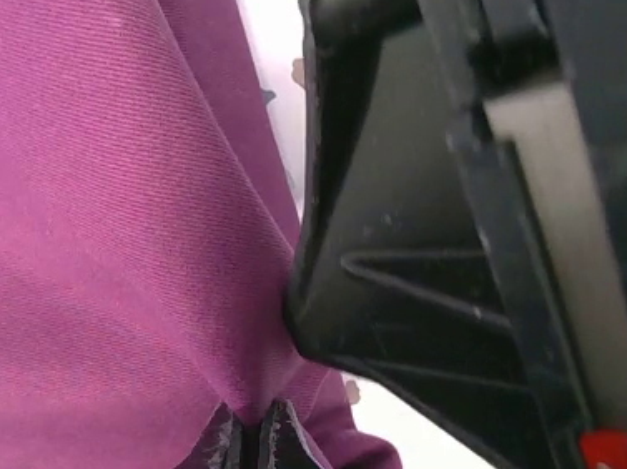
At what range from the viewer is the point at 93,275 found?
0.15m

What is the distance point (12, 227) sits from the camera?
153 millimetres

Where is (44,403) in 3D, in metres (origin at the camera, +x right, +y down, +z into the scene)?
(-0.071, 0.045, 0.166)

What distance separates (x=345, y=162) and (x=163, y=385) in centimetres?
9.3

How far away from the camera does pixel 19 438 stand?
170 mm

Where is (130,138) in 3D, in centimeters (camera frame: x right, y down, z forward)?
(-3.4, -1.8, 12.2)

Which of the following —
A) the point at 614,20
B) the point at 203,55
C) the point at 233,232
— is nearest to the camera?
the point at 614,20

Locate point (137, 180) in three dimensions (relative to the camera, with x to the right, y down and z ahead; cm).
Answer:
(-3.3, -1.0, 12.2)

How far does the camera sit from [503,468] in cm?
8.3

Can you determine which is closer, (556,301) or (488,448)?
(556,301)

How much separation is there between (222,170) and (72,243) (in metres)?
0.04

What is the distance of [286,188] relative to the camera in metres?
0.21

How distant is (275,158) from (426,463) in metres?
0.13

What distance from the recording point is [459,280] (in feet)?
0.30

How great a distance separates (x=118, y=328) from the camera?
0.16 m

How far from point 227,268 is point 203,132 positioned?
0.03 metres

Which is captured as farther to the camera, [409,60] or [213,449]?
[213,449]

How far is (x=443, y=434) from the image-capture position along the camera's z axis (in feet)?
0.78

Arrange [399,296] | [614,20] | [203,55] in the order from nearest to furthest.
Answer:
[614,20]
[399,296]
[203,55]

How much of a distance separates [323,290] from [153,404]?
0.07m

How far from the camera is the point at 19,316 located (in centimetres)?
16.0

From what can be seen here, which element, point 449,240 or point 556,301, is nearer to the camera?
point 556,301

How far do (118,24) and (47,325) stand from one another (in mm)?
79
